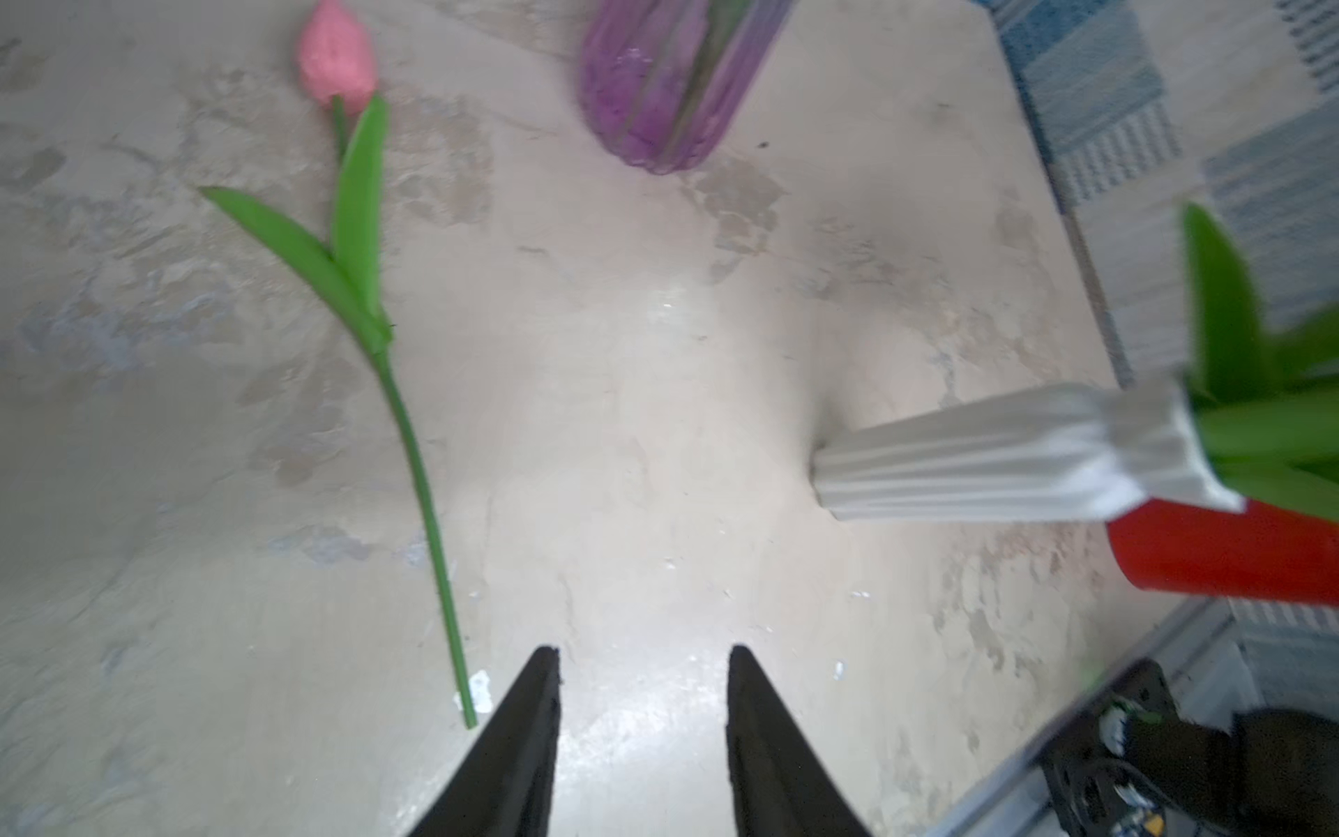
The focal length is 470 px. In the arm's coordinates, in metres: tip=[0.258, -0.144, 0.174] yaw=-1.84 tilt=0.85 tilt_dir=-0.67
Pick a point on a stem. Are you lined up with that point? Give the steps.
Stem: at (379, 358)
Where the gripper would land, going straight down: (518, 603)
Error right in the picture ≈ -0.076 m
Error up in the picture ≈ 0.107 m
Picture right, in the arm's axes = (cos(yaw), sin(yaw)) = (cos(-1.84), sin(-1.84)) = (-0.266, -0.964)
Picture up, in the arm's axes = (-sin(yaw), cos(yaw)) = (0.964, -0.266)
Move = error right × picture right + error up × picture up = -0.076 × (-0.266, -0.964) + 0.107 × (0.964, -0.266) = (0.123, 0.045) m
Target = tip + move = (0.258, -0.144) + (0.123, 0.045) = (0.381, -0.099) m
Distance to move = √(0.123² + 0.045²) = 0.131 m
Lined up (within 0.02 m)? 0.131 ≥ 0.02, so no
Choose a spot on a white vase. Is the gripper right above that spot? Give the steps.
White vase: at (1067, 451)
Where the gripper would land, going straight down: (518, 603)
Error right in the picture ≈ 0.199 m
Error up in the picture ≈ 0.060 m
Picture right, in the arm's axes = (cos(yaw), sin(yaw)) = (cos(-1.84), sin(-1.84)) = (-0.266, -0.964)
Picture up, in the arm's axes = (-sin(yaw), cos(yaw)) = (0.964, -0.266)
Move = error right × picture right + error up × picture up = 0.199 × (-0.266, -0.964) + 0.060 × (0.964, -0.266) = (0.005, -0.208) m
Target = tip + move = (0.258, -0.144) + (0.005, -0.208) = (0.263, -0.352) m
Distance to move = √(0.005² + (-0.208)²) = 0.208 m
Lined up (within 0.02 m)? 0.208 ≥ 0.02, so no
